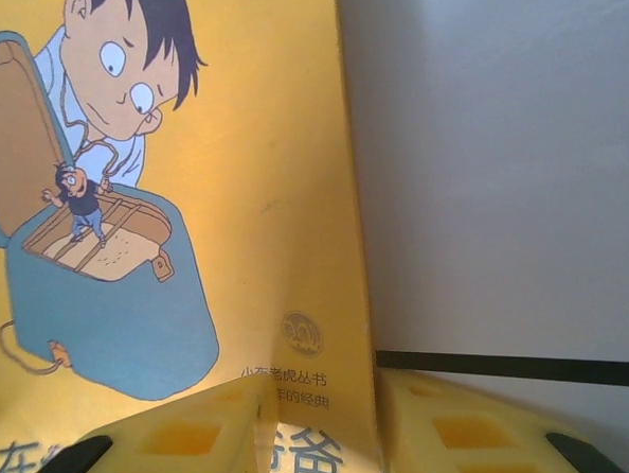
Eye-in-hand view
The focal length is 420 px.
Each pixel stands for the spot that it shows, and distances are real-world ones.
Distance from point <460, 453> to point <336, 189>? 0.045 meters
If I'm looking through this camera, how far away is point <249, 326>? 0.090 meters
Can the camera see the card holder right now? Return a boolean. False
At which pixel can you see the yellow book, and how far away, in m? <191, 191>, 0.090 meters
